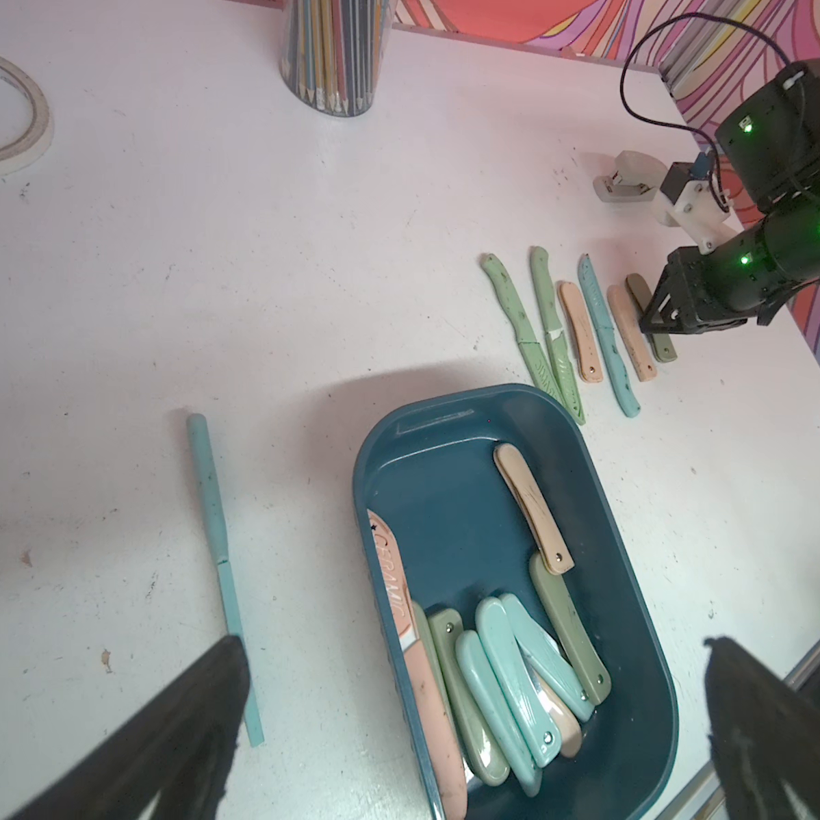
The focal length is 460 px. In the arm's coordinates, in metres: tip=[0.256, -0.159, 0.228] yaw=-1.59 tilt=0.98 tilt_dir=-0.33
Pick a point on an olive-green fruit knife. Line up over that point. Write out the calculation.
Olive-green fruit knife: pixel (663, 348)
Spot straight below the gripper: (319, 643)
Offset right in the picture ≈ 0.308 m
Offset up in the picture ≈ 0.255 m
Picture right, in the arm's axes = (cos(yaw), sin(yaw)) = (cos(-1.59), sin(-1.59)) = (-0.019, -1.000)
Picture up, in the arm's axes = (-sin(yaw), cos(yaw)) = (1.000, -0.019)
Move = offset right * picture right + offset up * picture up = 0.308 * (-0.019, -1.000) + 0.255 * (1.000, -0.019) = (0.249, -0.313) m
Target = tip + move = (0.256, -0.159) + (0.249, -0.313) = (0.505, -0.472) m
Distance to move = sqrt(0.249^2 + (-0.313)^2) = 0.400 m
Lined up before moving (within 0.02 m)? 0.400 >= 0.02, so no
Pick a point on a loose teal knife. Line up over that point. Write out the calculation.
Loose teal knife: pixel (220, 545)
Spot straight below the gripper: (319, 643)
Offset right in the picture ≈ -0.063 m
Offset up in the picture ≈ 0.047 m
Picture right, in the arm's axes = (cos(yaw), sin(yaw)) = (cos(-1.59), sin(-1.59)) = (-0.019, -1.000)
Picture up, in the arm's axes = (-sin(yaw), cos(yaw)) = (1.000, -0.019)
Move = offset right * picture right + offset up * picture up = -0.063 * (-0.019, -1.000) + 0.047 * (1.000, -0.019) = (0.048, 0.062) m
Target = tip + move = (0.256, -0.159) + (0.048, 0.062) = (0.304, -0.097) m
Distance to move = sqrt(0.048^2 + 0.062^2) = 0.078 m
Lined up before moving (within 0.02 m)? 0.078 >= 0.02, so no
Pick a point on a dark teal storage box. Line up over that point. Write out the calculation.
Dark teal storage box: pixel (452, 495)
Spot straight below the gripper: (319, 643)
Offset right in the picture ≈ 0.078 m
Offset up in the picture ≈ 0.089 m
Picture right, in the arm's axes = (cos(yaw), sin(yaw)) = (cos(-1.59), sin(-1.59)) = (-0.019, -1.000)
Picture up, in the arm's axes = (-sin(yaw), cos(yaw)) = (1.000, -0.019)
Move = offset right * picture right + offset up * picture up = 0.078 * (-0.019, -1.000) + 0.089 * (1.000, -0.019) = (0.088, -0.080) m
Target = tip + move = (0.256, -0.159) + (0.088, -0.080) = (0.344, -0.239) m
Distance to move = sqrt(0.088^2 + (-0.080)^2) = 0.119 m
Lined up before moving (within 0.02 m)? 0.119 >= 0.02, so no
